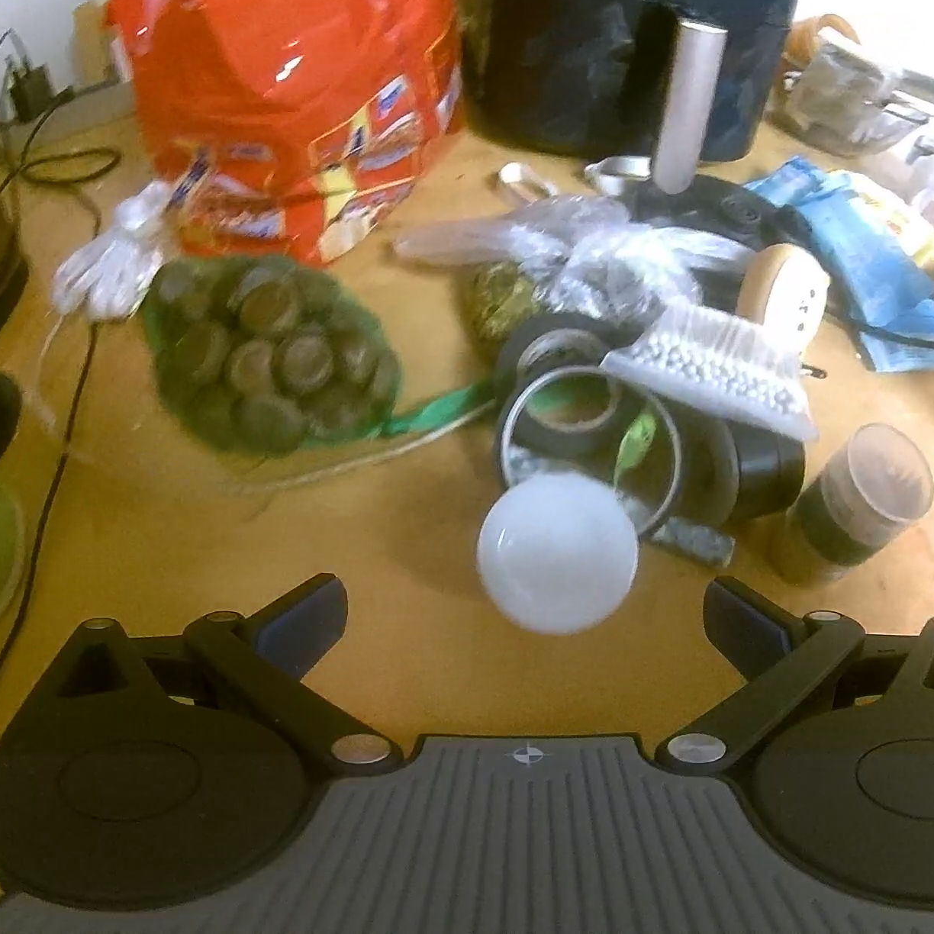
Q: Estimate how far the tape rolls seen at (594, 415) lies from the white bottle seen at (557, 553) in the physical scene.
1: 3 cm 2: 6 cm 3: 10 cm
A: 3: 10 cm
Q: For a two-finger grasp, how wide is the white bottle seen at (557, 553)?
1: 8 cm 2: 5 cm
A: 2: 5 cm
